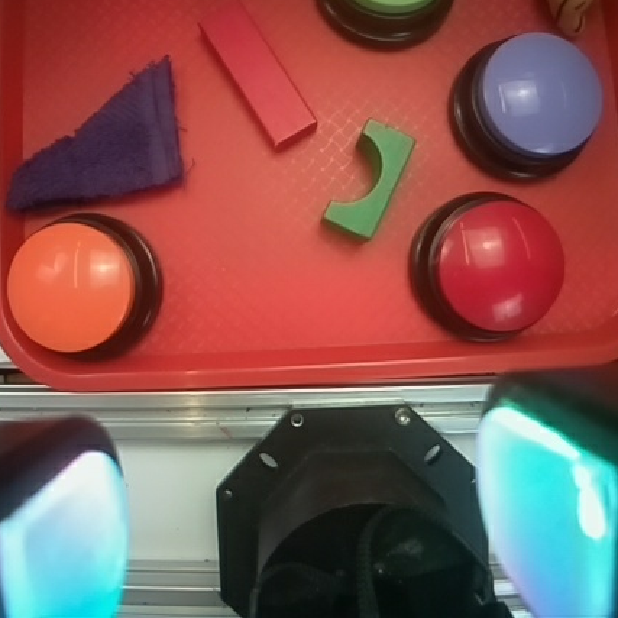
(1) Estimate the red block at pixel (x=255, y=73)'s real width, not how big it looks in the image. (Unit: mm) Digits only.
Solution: 29
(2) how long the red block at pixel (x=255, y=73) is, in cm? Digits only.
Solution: 9
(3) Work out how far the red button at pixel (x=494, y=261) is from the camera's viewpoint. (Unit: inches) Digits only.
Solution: 10
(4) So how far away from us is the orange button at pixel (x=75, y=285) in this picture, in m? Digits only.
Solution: 0.25
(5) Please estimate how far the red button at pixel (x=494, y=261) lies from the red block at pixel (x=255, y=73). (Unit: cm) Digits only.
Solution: 17
